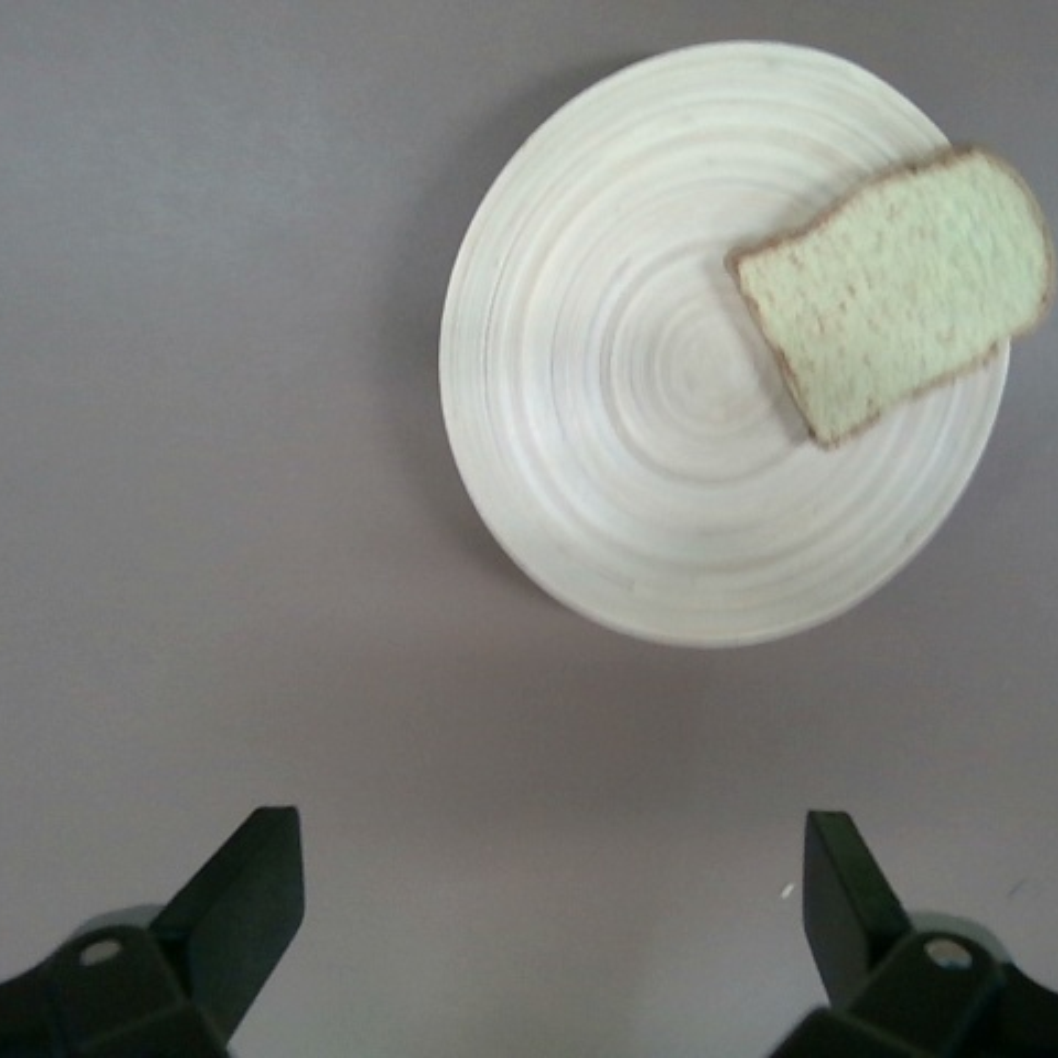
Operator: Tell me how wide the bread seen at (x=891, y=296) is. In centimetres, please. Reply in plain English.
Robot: Close to 14.5 cm.
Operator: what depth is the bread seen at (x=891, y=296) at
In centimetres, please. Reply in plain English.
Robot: The bread seen at (x=891, y=296) sits about 44.0 cm away.
